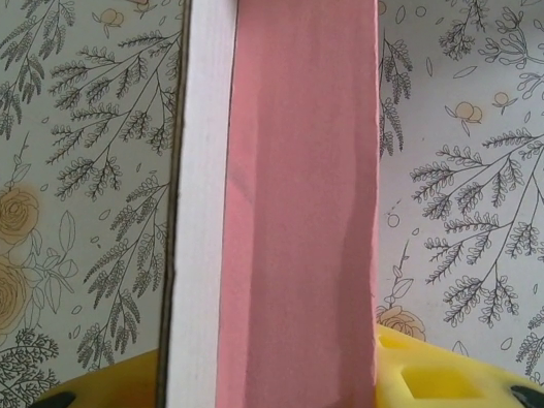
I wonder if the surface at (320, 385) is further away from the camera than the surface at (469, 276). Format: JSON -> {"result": false}
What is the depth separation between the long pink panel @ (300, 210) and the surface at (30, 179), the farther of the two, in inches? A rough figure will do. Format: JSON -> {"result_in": 6}
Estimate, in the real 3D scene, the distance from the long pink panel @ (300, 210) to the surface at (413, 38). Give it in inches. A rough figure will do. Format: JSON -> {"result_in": 7}
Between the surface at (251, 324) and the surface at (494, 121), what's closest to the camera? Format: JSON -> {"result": "surface at (251, 324)"}
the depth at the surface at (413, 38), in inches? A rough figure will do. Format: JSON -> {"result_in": 8}
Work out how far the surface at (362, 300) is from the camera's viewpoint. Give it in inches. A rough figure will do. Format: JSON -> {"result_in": 3}
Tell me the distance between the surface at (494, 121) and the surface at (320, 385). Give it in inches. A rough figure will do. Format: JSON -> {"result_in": 7}
